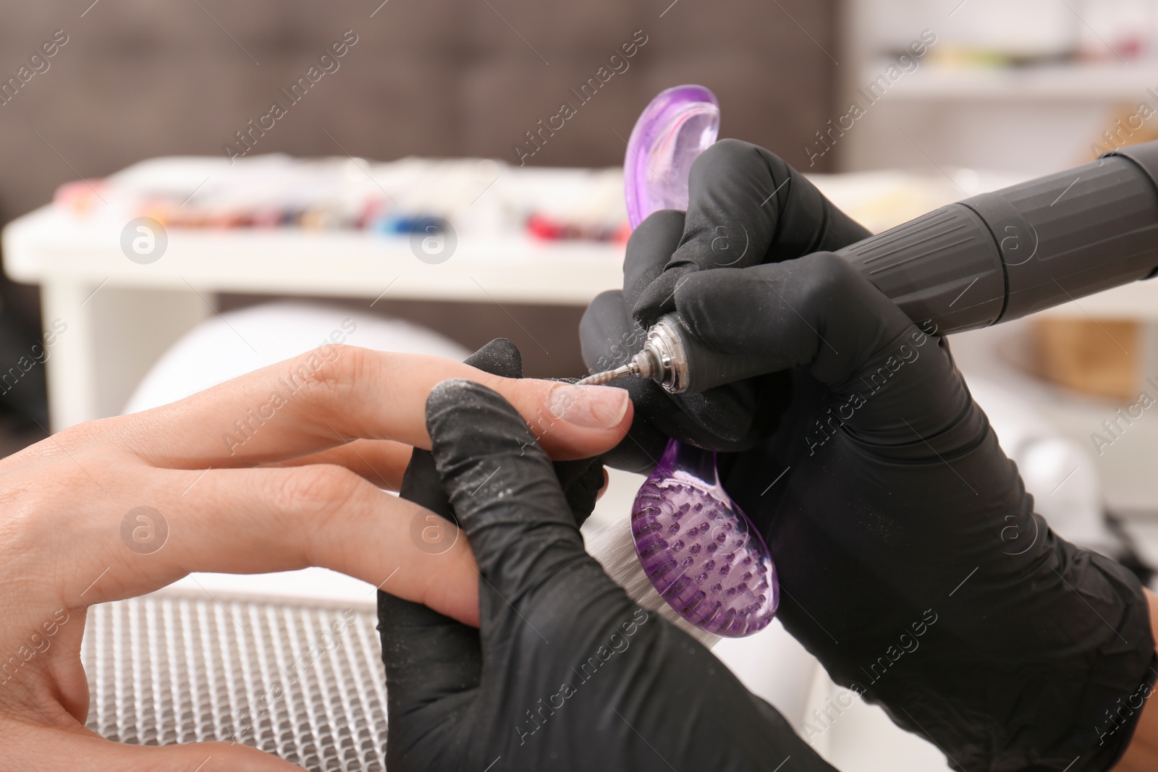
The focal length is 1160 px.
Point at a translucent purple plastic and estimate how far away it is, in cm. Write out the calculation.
Position in the image: (688, 480)
Opposite edges: (660, 95), (711, 632)
Apparent span = sqrt((711 - 660)**2 + (632 - 95)**2) = 539 px
True span ~ 9.0 cm
Depth = focal length * true span / apparent span = 1160 * 9.0 / 539 = 19.4 cm
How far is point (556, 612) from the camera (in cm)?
15.9
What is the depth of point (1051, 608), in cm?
20.0
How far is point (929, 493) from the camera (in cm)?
18.8
